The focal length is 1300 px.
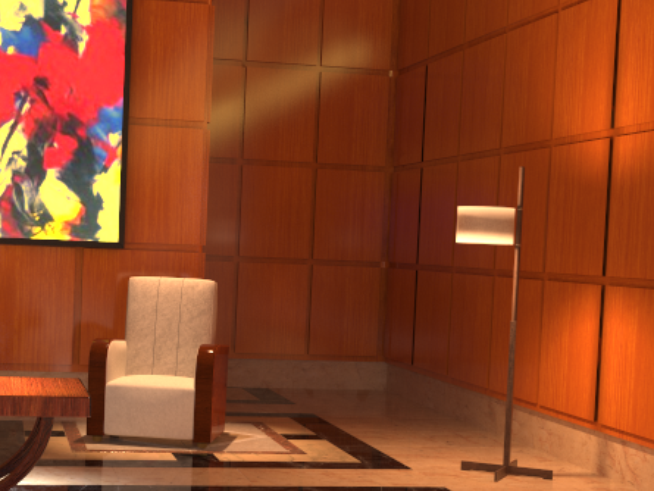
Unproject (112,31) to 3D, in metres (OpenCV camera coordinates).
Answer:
(-1.36, -1.35, 8.24)

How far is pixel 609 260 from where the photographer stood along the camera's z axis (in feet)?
23.5

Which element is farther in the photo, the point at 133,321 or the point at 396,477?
the point at 133,321

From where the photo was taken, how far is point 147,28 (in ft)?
27.4

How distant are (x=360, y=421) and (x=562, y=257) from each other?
2.05 meters

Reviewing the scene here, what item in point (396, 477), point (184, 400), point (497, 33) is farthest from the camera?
point (497, 33)

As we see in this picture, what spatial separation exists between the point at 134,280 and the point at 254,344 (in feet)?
9.77

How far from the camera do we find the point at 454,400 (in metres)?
9.49

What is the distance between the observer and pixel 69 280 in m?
8.25

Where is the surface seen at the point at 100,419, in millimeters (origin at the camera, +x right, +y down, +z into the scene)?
(-1310, 1007, 7431)

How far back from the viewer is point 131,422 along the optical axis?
7.41 metres

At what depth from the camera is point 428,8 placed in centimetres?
1034

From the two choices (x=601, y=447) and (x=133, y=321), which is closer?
(x=601, y=447)

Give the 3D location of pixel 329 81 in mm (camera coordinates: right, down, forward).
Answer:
(17, -1354, 10924)

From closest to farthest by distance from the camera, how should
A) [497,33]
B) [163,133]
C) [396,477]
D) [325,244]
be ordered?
1. [396,477]
2. [163,133]
3. [497,33]
4. [325,244]

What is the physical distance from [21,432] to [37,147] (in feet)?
5.89

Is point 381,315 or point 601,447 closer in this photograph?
point 601,447

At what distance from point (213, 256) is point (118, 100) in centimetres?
269

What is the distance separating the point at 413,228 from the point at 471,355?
1649 millimetres

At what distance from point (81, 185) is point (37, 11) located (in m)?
1.12

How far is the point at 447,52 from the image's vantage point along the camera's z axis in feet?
32.5

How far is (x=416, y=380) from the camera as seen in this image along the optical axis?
10.3m

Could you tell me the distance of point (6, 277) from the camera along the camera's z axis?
8146mm
